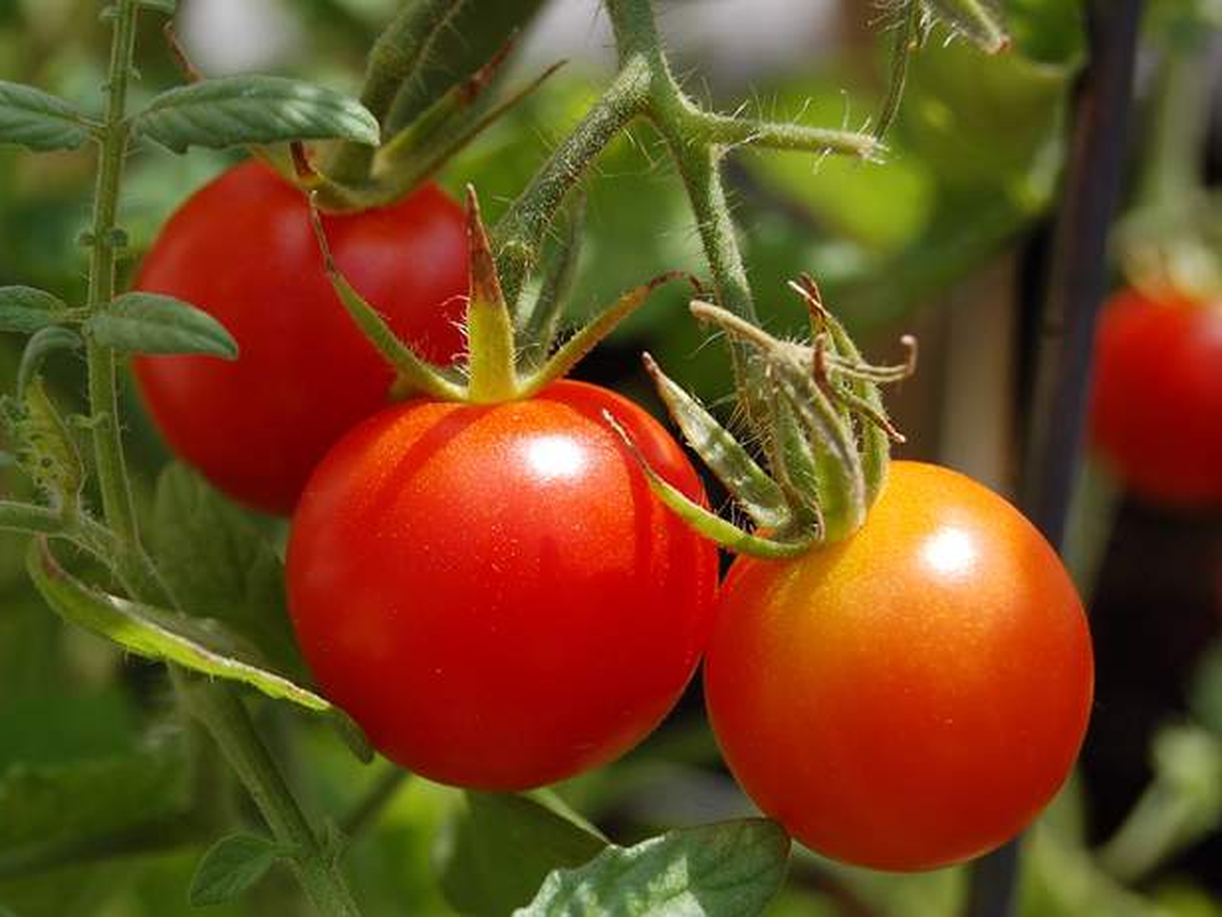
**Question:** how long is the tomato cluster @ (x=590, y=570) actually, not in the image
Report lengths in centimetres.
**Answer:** 7.7

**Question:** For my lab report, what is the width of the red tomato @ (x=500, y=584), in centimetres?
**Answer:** 3.2

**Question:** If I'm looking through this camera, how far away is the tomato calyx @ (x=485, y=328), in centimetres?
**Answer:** 24.1

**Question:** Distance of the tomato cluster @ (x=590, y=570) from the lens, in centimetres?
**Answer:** 23.6

